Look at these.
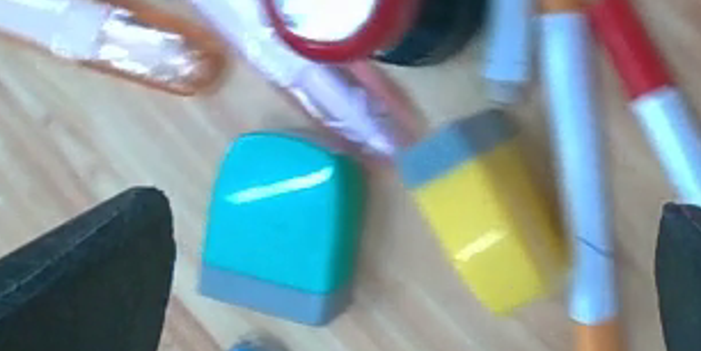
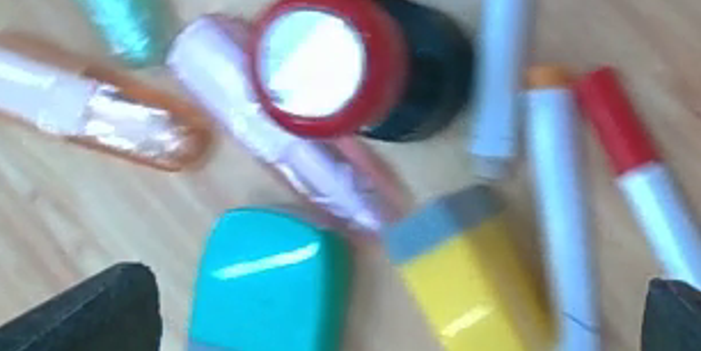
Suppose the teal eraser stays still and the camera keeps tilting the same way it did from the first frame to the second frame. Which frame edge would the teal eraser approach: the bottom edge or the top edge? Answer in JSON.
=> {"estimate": "the bottom edge"}
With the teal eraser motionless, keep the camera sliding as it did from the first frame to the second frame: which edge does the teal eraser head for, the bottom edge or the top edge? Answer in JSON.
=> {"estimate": "the bottom edge"}
